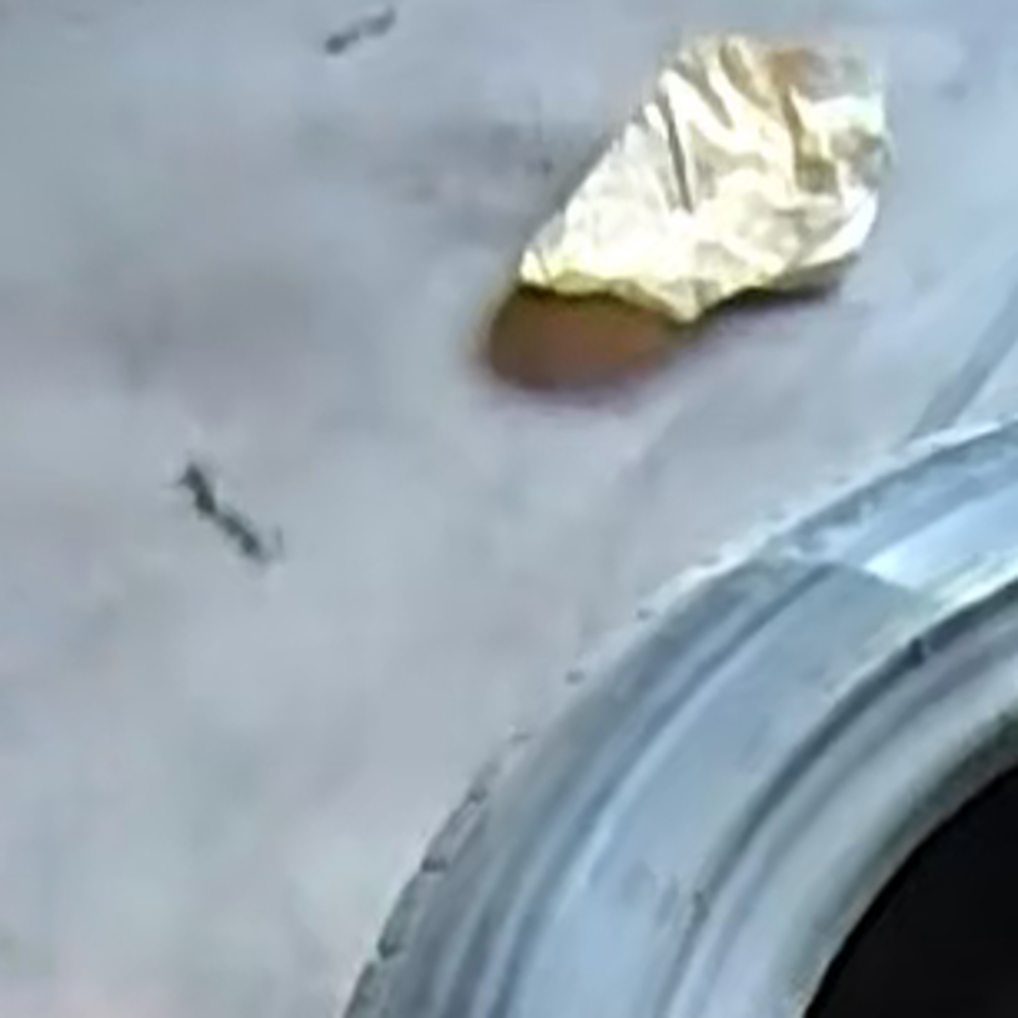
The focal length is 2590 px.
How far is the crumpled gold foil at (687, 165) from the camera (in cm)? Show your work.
Edge pixels: (532, 239), (869, 239)
Real size ≈ 15.5 cm
Apparent size = 869 - 532 = 337 px
Depth = focal length * real size / apparent size = 2590 * 15.5 / 337 = 119.1 cm
